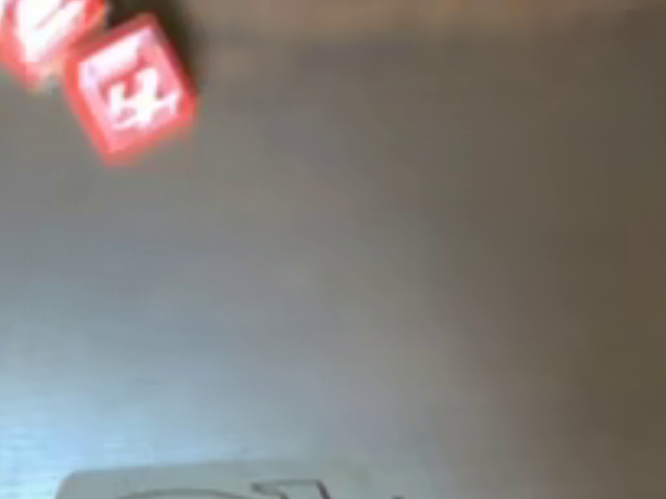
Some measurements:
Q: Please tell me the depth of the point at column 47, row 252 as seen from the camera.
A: 329 mm
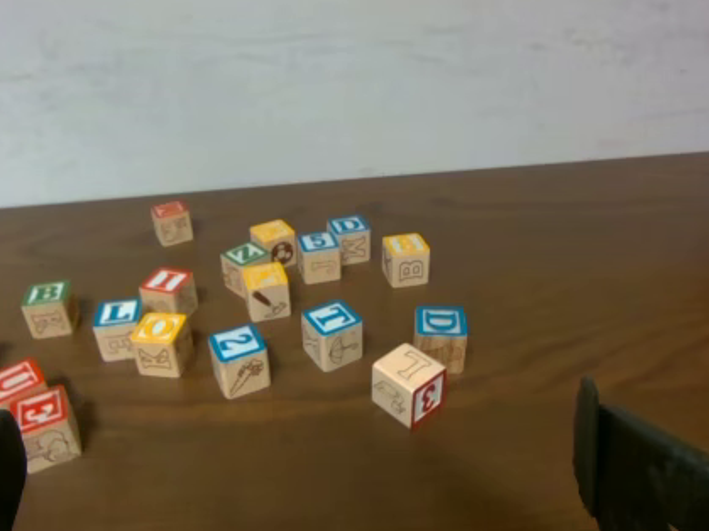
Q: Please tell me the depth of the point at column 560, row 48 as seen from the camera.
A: 591 mm
